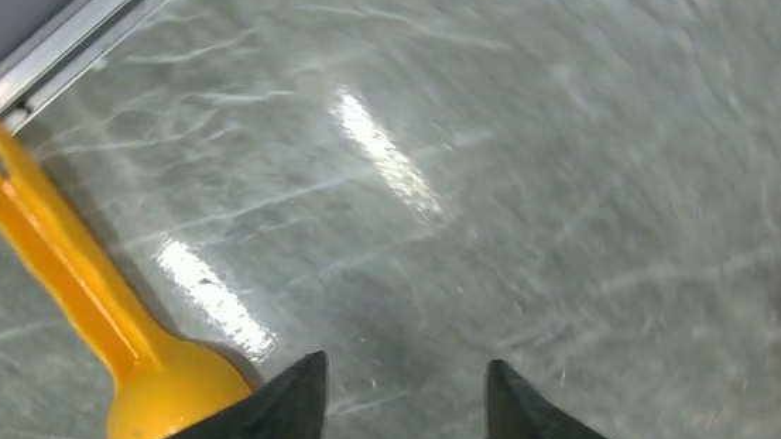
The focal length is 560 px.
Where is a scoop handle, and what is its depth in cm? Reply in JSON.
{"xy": [51, 240], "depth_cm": 22.1}
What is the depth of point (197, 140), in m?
0.243
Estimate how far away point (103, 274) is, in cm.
22.7
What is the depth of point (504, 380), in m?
0.122
